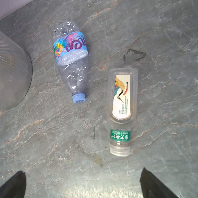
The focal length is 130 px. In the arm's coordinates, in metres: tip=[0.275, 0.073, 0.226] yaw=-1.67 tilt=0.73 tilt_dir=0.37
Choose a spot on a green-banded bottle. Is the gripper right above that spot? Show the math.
Green-banded bottle: pixel (121, 105)
Spot straight below the gripper: (116, 148)
Offset right in the picture ≈ 0.014 m
Offset up in the picture ≈ 0.077 m
Picture right, in the arm's axes = (cos(yaw), sin(yaw)) = (cos(-1.67), sin(-1.67)) = (-0.099, -0.995)
Picture up, in the arm's axes = (-sin(yaw), cos(yaw)) = (0.995, -0.099)
Move = offset right * picture right + offset up * picture up = 0.014 * (-0.099, -0.995) + 0.077 * (0.995, -0.099) = (0.075, -0.022) m
New position = tip + move = (0.275, 0.073) + (0.075, -0.022) = (0.350, 0.051) m
Distance to move = sqrt(0.075^2 + (-0.022)^2) = 0.078 m
Lined up (within 0.02 m)? 0.078 >= 0.02, so no
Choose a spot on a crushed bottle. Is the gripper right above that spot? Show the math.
Crushed bottle: pixel (72, 60)
Spot straight below the gripper: (116, 148)
Offset right in the picture ≈ -0.094 m
Offset up in the picture ≈ 0.190 m
Picture right, in the arm's axes = (cos(yaw), sin(yaw)) = (cos(-1.67), sin(-1.67)) = (-0.099, -0.995)
Picture up, in the arm's axes = (-sin(yaw), cos(yaw)) = (0.995, -0.099)
Move = offset right * picture right + offset up * picture up = -0.094 * (-0.099, -0.995) + 0.190 * (0.995, -0.099) = (0.198, 0.075) m
New position = tip + move = (0.275, 0.073) + (0.198, 0.075) = (0.473, 0.148) m
Distance to move = sqrt(0.198^2 + 0.075^2) = 0.212 m
Lined up (within 0.02 m)? 0.212 >= 0.02, so no
